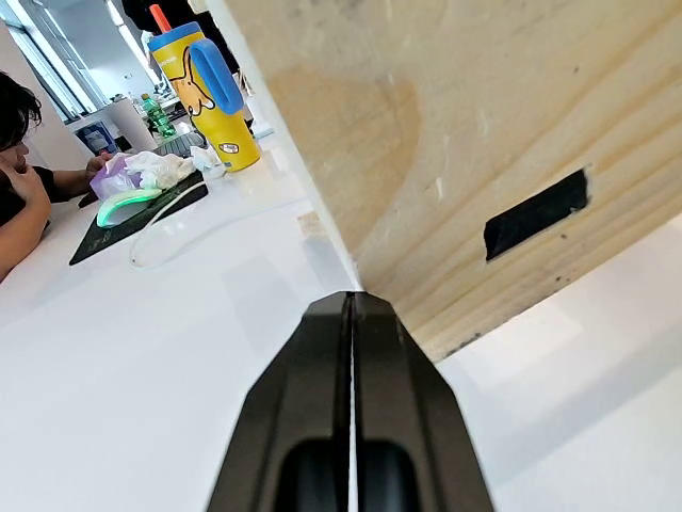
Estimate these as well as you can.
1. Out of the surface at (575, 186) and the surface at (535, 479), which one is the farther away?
The surface at (535, 479) is the farther one.
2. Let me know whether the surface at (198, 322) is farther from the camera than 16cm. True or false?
True.
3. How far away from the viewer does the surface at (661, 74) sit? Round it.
The surface at (661, 74) sits about 9cm away.
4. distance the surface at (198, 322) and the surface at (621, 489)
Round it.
Approximately 28cm.
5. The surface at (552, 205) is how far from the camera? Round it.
That's 10cm.
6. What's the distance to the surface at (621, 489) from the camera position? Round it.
Roughly 12cm.
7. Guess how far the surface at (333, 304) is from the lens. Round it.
Around 9cm.
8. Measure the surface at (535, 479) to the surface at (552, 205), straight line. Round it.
Looks like 10cm.
